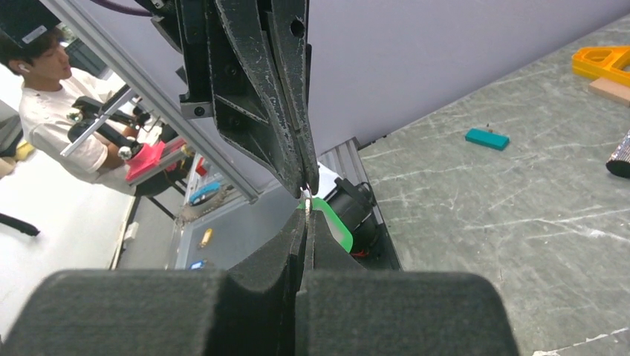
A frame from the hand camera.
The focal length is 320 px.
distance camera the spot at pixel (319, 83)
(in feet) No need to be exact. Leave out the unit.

2

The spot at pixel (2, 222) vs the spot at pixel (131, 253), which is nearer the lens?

spot at pixel (2, 222)

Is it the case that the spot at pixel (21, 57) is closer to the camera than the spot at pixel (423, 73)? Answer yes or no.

No

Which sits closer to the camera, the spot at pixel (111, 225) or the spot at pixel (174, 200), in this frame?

spot at pixel (174, 200)

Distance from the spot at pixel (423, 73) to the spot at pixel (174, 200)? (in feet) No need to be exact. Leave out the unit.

6

